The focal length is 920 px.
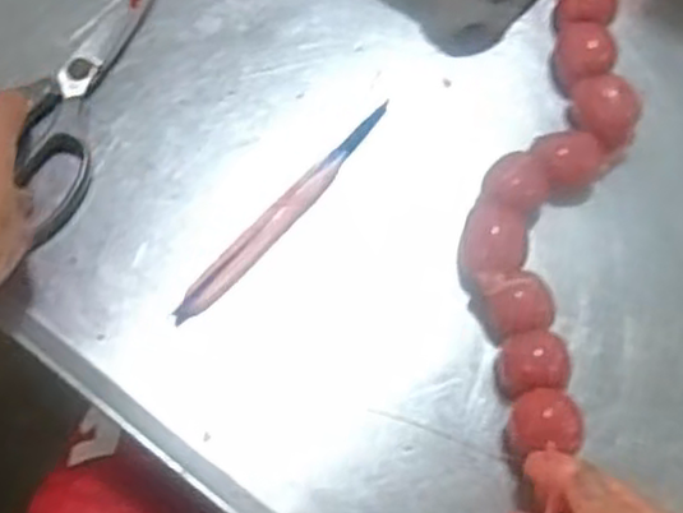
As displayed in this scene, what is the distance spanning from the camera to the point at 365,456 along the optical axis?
0.501 metres

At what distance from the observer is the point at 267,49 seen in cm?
57.3

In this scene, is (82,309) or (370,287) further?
(370,287)

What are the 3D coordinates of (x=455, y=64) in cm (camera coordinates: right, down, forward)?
(7.0, -12.1, 57.6)

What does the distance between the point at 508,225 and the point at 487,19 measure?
5.64 inches

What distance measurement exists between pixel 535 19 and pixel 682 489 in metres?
0.291

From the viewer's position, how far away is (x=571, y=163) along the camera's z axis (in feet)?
1.719

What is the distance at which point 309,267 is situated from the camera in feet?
1.804

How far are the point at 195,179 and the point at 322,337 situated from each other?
0.397 ft

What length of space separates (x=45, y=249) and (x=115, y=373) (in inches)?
3.36

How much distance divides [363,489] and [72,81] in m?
0.293

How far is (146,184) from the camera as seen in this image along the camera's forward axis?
21.20 inches

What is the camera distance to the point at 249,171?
0.551 metres

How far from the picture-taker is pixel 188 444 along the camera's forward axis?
18.97 inches

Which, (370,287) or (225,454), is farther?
(370,287)

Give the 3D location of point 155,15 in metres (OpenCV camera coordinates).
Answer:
(-0.119, -0.153, 0.570)

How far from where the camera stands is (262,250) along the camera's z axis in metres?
0.527

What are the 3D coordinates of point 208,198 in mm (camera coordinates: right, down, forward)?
(-80, -35, 543)

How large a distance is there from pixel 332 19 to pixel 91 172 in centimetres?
18.1

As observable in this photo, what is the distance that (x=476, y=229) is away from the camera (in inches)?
20.36
